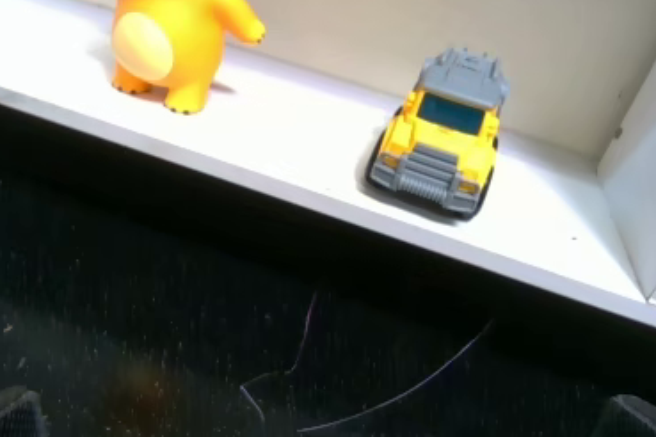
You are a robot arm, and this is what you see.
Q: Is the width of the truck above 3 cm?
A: yep
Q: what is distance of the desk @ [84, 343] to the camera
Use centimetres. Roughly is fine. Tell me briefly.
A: Roughly 31 cm.
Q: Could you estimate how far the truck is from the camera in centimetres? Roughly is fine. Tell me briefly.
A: The depth is 29 cm.
